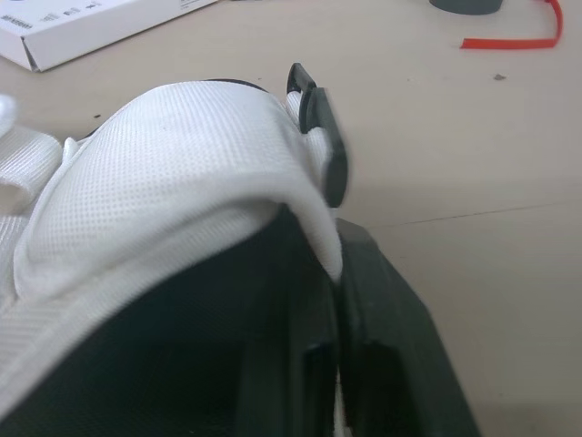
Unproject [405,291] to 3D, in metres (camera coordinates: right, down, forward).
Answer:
(0.020, 0.014, 0.064)

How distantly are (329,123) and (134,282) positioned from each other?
5.8cm

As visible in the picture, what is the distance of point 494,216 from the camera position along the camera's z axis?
156 millimetres

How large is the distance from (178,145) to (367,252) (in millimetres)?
43

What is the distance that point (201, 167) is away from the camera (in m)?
0.064

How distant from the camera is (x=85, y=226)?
0.063 meters

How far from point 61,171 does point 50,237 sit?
0.120 ft

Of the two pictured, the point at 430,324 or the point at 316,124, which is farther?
the point at 316,124

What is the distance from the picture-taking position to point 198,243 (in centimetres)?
6.3

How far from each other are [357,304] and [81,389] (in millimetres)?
52

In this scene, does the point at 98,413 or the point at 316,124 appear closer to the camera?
the point at 98,413

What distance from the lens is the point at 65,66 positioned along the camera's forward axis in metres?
0.272

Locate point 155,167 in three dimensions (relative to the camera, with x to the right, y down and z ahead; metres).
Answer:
(-0.026, -0.009, 0.066)

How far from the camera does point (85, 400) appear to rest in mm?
64

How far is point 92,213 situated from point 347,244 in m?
0.048

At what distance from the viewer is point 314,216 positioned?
66 millimetres

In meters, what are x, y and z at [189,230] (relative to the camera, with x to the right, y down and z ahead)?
(-0.018, 0.003, 0.063)

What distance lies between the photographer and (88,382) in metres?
0.064

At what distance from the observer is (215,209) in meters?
0.063

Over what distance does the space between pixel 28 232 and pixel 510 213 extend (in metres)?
0.173
